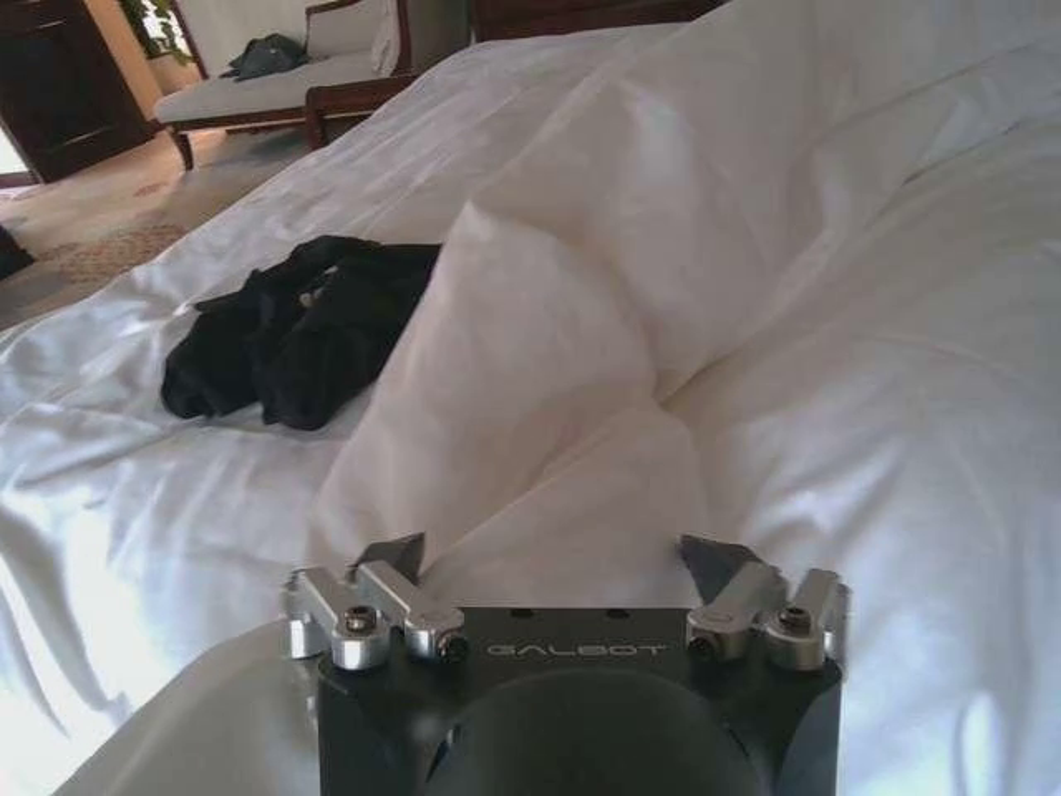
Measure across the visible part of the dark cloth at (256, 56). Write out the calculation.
Actual size ≈ 44.8 cm
Opposite edges: (228, 63), (303, 47)
Size in pixels = √((303 − 228)² + (63 − 47)²) = 77 px
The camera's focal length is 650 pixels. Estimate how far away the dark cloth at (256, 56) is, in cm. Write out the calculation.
Depth = focal length × actual size ÷ size in pixels = 650 × 44.8 ÷ 77 = 378.2 cm
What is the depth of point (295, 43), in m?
3.712
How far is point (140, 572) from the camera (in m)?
0.450
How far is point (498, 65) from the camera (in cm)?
147.2
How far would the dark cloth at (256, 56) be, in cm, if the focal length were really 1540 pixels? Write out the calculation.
Depth = focal length × actual size ÷ size in pixels = 1540 × 44.8 ÷ 77 = 896.0 cm
